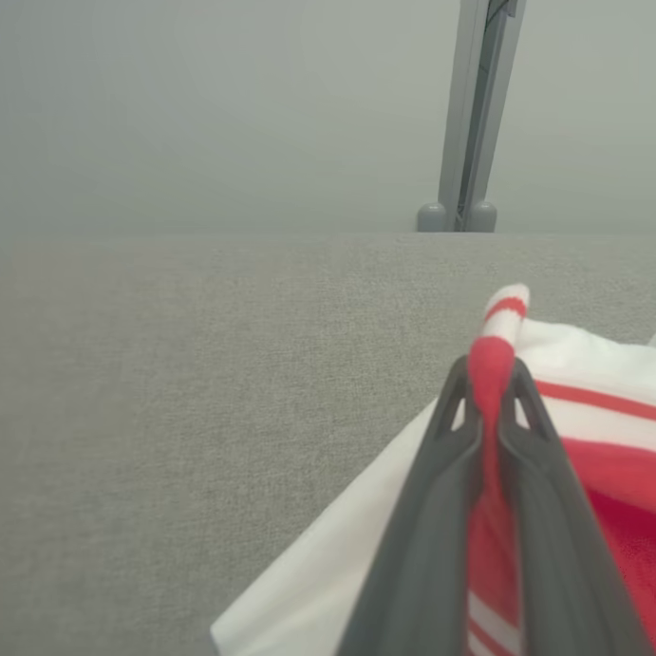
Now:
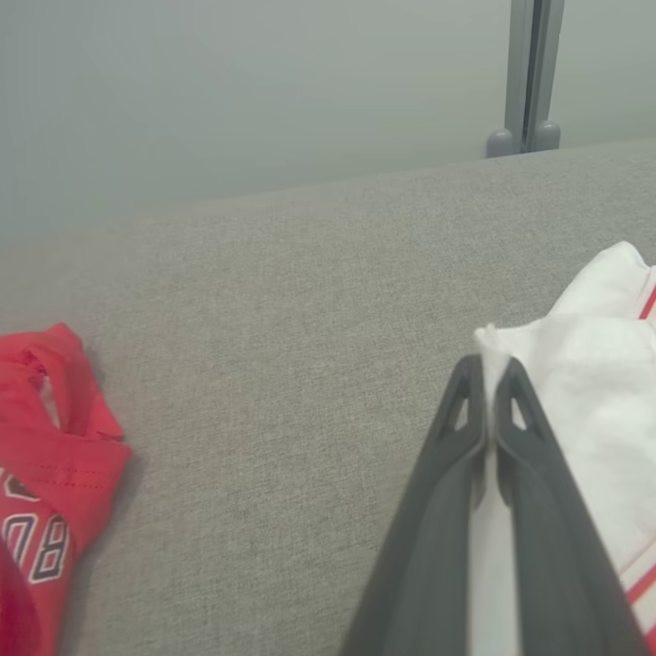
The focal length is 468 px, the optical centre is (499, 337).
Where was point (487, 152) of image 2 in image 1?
[419, 222]
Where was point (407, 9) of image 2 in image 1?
[341, 62]
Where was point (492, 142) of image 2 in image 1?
[423, 214]
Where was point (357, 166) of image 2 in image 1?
[268, 215]
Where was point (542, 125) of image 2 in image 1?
[478, 205]
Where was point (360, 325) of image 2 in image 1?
[113, 439]
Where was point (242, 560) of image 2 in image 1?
out of view
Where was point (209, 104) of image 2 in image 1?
[99, 124]
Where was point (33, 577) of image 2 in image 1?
out of view
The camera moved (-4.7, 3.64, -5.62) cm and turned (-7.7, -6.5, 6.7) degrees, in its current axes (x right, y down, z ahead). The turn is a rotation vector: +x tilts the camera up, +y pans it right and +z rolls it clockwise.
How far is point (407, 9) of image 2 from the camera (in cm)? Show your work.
Same point in image 1: (341, 62)
Lens distortion: too large to triangulate
Estimated depth ≈ 51.9 cm
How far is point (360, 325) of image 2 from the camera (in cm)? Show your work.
Same point in image 1: (113, 439)
Lens distortion: too large to triangulate
Estimated depth ≈ 24.6 cm
